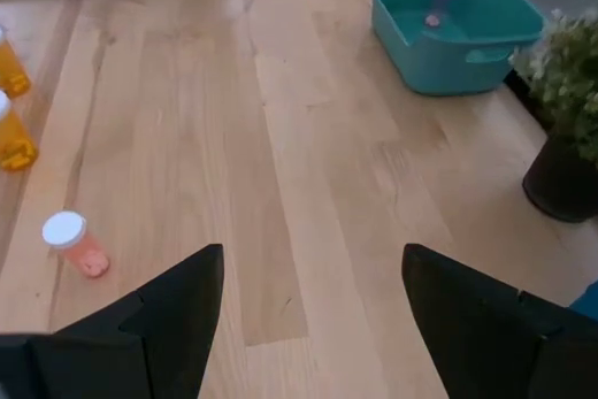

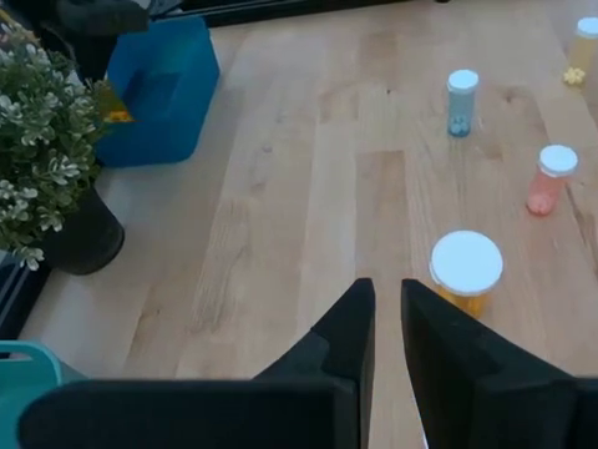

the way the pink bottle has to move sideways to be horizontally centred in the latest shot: left.
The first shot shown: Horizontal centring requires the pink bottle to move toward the right.
